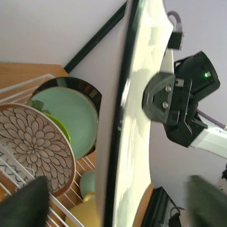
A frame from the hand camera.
**Is the petal-patterned plate at (29,144) less than 200 mm away from where the picture was taken?**
No

**What distance is the spot at pixel (195,25) from the camera at, in millimetres?**
806 mm

**what depth is the spot at pixel (83,204) at
Use millimetres.**
486 mm

**For this image, determine the depth of the spot at pixel (22,96). Use millimetres.**
636 mm

**Estimate the distance that separates the spot at pixel (10,68) and the petal-patterned plate at (29,144). Use millimetres.**
385 mm

**What's farther from the viewpoint: the spot at pixel (157,119) or the spot at pixel (10,68)?**
The spot at pixel (10,68)

